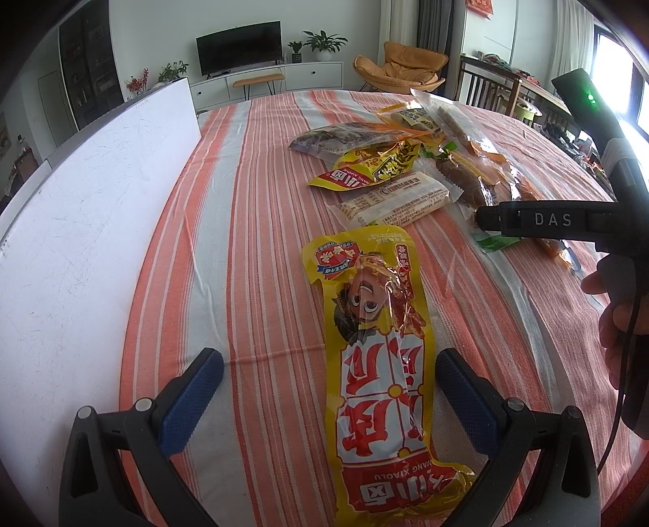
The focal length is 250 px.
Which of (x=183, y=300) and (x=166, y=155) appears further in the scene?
(x=166, y=155)

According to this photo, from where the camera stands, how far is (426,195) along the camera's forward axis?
16.4 cm

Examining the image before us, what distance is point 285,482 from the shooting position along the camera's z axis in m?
0.079

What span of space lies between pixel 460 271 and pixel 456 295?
0.020m

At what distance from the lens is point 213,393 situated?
0.315 feet

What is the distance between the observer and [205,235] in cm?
16.5

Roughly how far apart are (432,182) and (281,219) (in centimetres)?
11.9

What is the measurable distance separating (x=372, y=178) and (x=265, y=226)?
9.2cm

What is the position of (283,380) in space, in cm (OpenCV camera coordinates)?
(-2.0, 4.7, 10.7)

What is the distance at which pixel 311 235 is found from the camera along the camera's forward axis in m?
0.162

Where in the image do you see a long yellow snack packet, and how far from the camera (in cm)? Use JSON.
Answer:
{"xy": [381, 365], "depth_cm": 9.2}

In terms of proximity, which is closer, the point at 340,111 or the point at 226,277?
the point at 226,277

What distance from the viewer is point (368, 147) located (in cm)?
20.5

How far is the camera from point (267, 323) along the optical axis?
0.125 m

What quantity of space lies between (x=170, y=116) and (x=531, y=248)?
369mm

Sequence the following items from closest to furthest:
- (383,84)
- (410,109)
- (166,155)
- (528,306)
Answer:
(528,306) < (166,155) < (410,109) < (383,84)

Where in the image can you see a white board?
(81, 227)

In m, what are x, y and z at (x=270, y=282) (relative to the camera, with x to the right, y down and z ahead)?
(-0.032, 0.002, 0.140)

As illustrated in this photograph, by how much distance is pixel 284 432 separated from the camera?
9.3 cm
